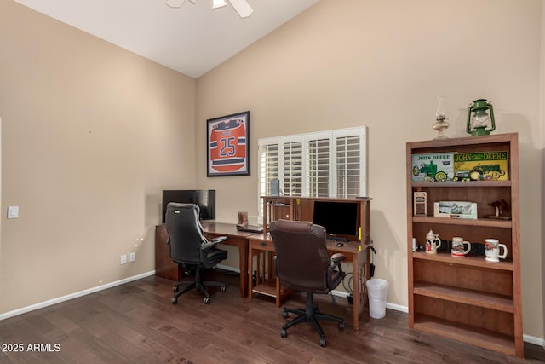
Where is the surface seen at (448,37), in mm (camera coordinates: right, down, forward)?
(1788, -1463, 2705)

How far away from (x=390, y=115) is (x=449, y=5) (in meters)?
1.18

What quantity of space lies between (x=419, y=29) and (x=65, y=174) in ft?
14.2

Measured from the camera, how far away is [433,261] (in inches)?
108

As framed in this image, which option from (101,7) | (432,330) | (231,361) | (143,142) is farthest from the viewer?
(143,142)

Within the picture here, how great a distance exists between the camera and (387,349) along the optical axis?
2.26 metres

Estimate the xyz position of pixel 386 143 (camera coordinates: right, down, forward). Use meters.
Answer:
(1.30, -0.44, 3.03)

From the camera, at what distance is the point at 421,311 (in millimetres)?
2775

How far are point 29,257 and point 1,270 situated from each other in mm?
233

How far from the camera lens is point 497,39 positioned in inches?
97.7

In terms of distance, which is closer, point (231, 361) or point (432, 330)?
point (231, 361)

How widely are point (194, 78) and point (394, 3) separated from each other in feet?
10.9

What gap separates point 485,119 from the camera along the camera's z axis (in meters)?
2.36

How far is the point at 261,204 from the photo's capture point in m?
3.97

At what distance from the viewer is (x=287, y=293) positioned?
327cm

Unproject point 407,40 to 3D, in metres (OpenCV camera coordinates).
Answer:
(1.48, -1.55, 2.92)

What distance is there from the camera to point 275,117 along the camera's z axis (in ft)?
12.7

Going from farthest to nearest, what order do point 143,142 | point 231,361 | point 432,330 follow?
point 143,142 → point 432,330 → point 231,361

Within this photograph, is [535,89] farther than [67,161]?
No

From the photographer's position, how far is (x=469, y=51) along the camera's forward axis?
2.61 m

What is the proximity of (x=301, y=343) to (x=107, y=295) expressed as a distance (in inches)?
99.3

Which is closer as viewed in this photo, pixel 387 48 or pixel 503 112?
pixel 503 112

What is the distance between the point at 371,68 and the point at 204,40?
235cm
